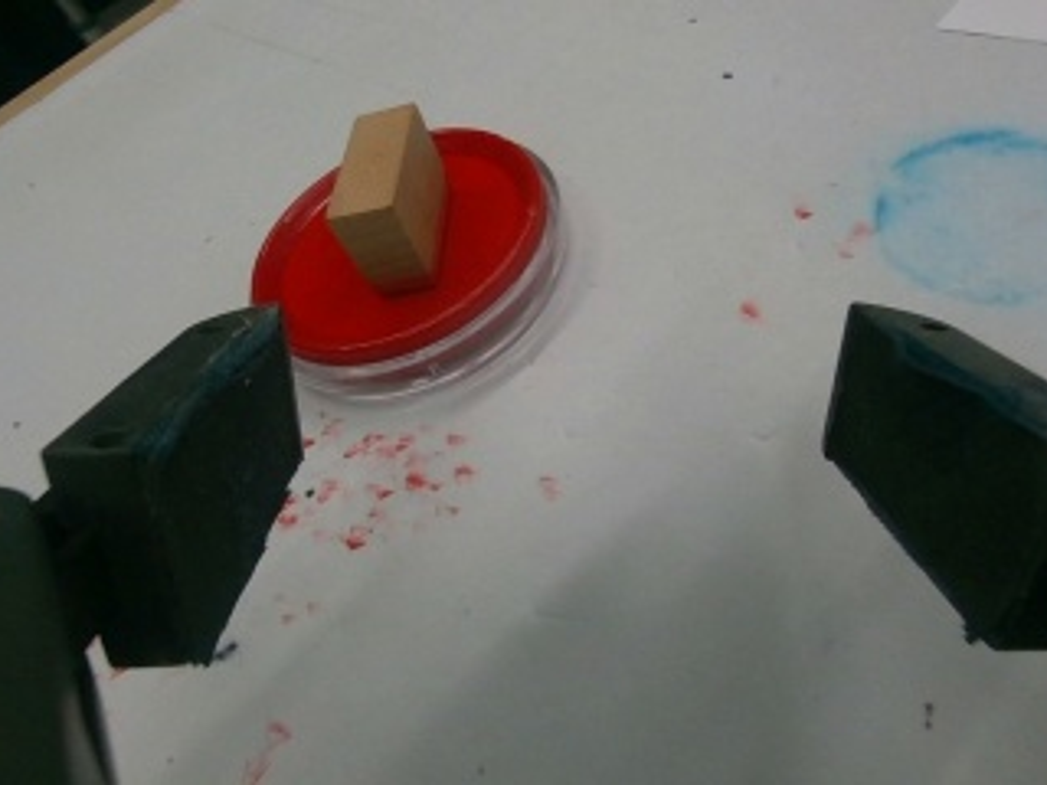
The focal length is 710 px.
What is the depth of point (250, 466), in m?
0.088
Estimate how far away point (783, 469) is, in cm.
12.4
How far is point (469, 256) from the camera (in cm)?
16.0
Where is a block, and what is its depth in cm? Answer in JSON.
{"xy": [394, 197], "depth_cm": 14.1}
